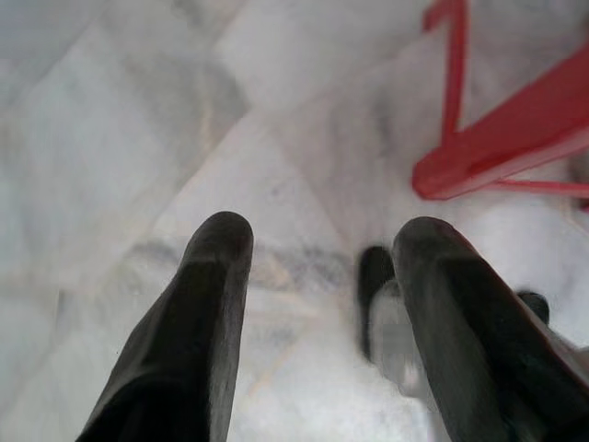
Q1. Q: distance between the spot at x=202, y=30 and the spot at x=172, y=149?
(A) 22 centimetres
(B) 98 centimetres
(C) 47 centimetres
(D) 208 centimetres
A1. (A)

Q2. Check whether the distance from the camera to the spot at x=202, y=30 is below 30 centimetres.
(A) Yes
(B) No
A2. (B)

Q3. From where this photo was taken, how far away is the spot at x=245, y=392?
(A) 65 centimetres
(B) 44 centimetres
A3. (A)

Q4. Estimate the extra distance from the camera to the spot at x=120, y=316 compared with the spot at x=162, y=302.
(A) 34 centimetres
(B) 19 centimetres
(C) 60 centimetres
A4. (C)

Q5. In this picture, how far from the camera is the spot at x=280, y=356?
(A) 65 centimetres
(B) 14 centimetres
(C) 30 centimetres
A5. (A)

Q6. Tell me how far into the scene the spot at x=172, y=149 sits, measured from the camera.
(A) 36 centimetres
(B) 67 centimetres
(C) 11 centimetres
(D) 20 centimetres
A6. (B)

